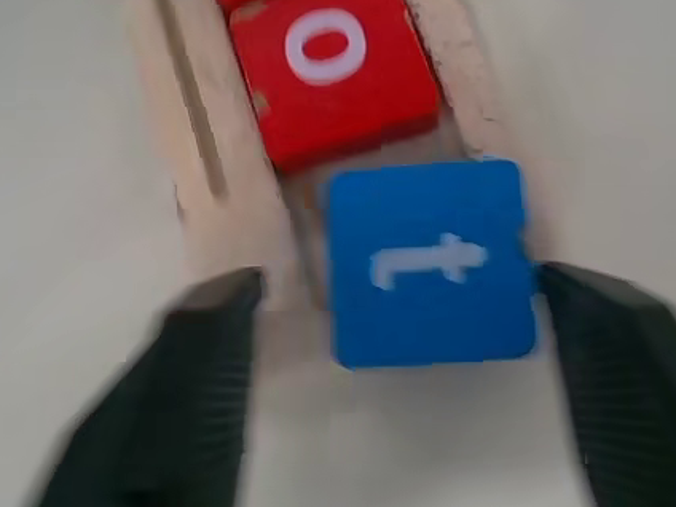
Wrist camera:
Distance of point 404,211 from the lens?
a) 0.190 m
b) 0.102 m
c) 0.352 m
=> b
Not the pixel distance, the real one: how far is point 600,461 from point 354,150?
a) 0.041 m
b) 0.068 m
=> b
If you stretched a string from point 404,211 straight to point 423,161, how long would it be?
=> 0.022 m
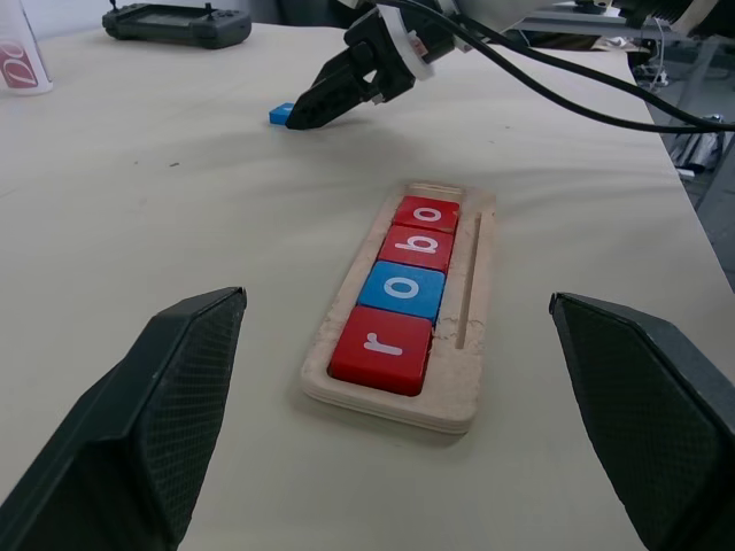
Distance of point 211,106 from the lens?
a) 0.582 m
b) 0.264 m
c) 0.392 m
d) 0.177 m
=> c
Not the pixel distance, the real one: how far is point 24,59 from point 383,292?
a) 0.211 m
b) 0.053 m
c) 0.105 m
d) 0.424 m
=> d
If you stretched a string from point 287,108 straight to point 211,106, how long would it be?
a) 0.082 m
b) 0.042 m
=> a
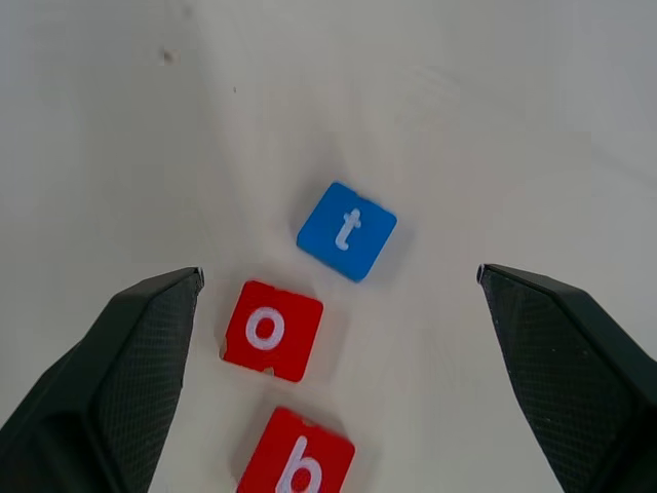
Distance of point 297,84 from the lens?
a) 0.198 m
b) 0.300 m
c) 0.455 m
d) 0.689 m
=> a
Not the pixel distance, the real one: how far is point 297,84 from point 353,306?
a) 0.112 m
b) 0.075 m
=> a
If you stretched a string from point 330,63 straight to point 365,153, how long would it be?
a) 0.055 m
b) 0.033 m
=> a
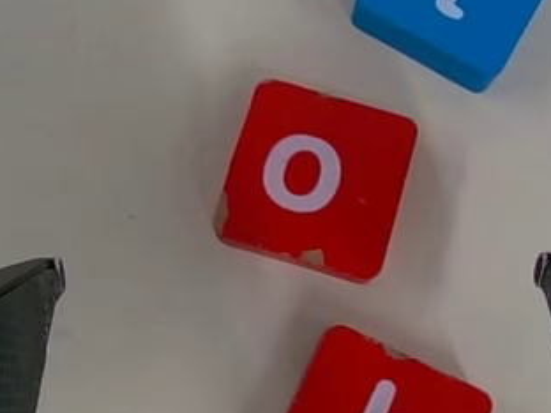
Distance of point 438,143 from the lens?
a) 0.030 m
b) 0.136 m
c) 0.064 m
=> b
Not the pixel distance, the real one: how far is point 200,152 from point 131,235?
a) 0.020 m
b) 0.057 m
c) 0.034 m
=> a
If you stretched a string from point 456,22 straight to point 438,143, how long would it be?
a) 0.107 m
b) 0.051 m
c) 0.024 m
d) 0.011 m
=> c
